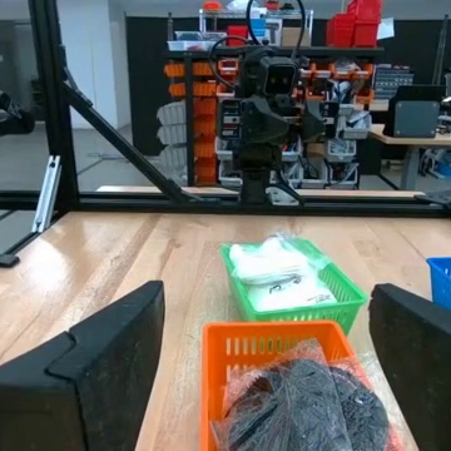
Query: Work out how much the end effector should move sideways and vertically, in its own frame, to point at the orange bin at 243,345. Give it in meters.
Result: 0.005m right / 0.156m down
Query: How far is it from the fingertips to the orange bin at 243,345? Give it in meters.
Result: 0.246m
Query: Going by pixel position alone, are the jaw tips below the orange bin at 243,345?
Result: no
